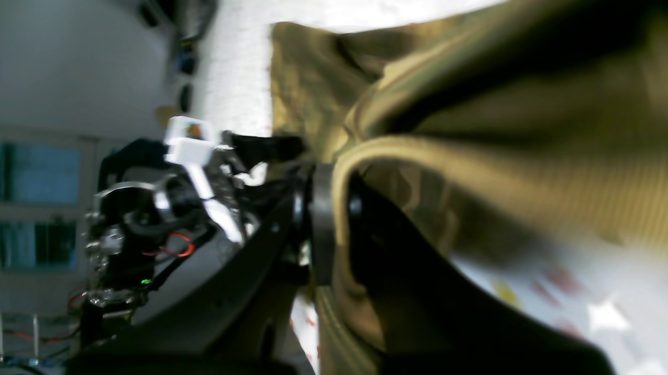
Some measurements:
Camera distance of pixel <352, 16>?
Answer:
285 mm
